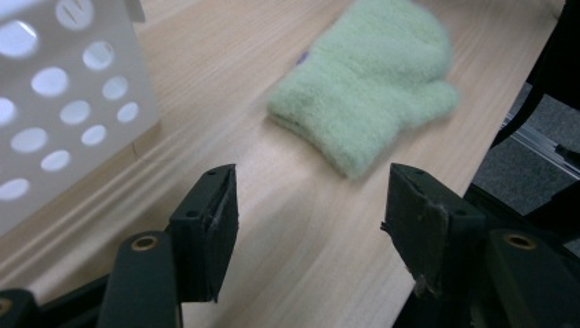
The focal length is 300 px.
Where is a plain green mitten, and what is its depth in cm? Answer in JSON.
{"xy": [363, 101], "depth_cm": 14.9}
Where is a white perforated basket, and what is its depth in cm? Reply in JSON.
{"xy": [62, 101], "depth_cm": 8.9}
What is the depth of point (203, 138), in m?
0.142
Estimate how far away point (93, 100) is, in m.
0.099
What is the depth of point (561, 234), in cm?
36.5
